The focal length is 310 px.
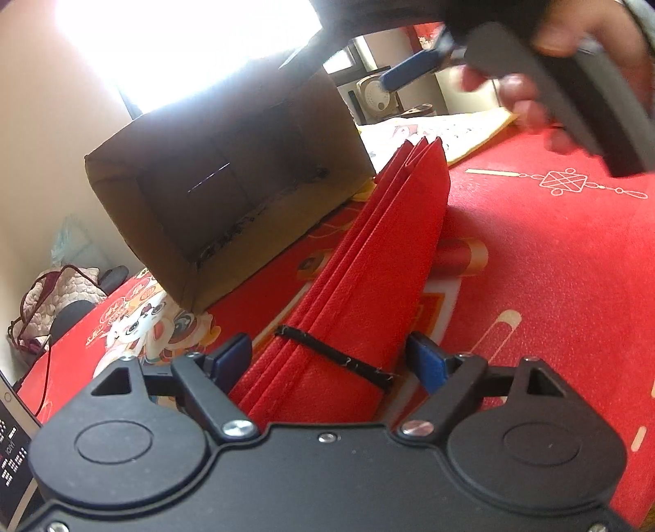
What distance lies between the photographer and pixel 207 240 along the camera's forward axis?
417 millimetres

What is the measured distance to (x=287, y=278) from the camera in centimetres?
29.7

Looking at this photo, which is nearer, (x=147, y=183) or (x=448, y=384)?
(x=448, y=384)

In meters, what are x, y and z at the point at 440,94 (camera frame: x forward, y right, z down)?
(1.781, 0.789, -1.198)

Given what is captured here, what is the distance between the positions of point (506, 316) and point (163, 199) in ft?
1.333

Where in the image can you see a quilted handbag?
[45,303]

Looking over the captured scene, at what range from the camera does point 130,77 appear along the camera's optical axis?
43.65 inches

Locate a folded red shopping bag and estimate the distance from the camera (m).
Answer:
[381, 262], 0.155 m

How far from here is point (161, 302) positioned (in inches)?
16.02

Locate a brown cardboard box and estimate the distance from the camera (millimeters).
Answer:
(229, 197), 425 millimeters

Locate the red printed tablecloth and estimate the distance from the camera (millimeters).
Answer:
[553, 266], 159 millimeters

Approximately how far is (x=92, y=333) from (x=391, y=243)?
58.1 cm

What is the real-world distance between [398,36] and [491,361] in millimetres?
2228

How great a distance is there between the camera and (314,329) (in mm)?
125

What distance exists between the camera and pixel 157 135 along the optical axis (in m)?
0.281

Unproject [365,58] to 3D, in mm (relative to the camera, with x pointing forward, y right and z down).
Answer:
(1663, 253, -1372)

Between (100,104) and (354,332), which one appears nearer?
(354,332)

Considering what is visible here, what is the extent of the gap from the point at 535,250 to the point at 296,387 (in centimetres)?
18.1

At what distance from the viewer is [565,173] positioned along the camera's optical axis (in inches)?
9.23

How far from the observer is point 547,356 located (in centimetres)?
11.8

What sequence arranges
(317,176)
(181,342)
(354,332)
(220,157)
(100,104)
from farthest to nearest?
(100,104) → (317,176) → (220,157) → (181,342) → (354,332)
